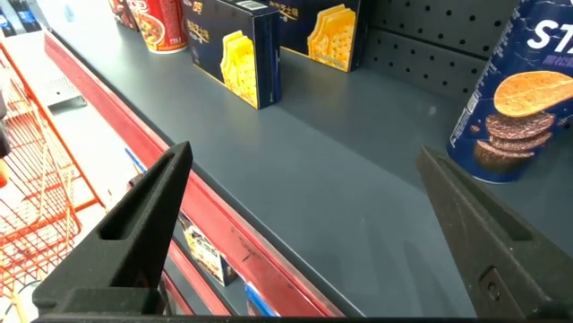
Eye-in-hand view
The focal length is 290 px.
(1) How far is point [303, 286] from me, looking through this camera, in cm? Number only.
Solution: 20.9
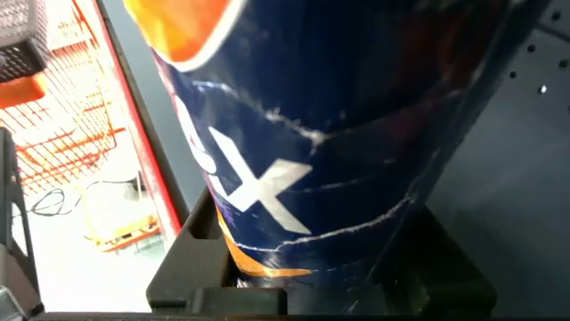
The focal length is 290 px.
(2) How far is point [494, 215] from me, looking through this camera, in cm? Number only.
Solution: 20.8
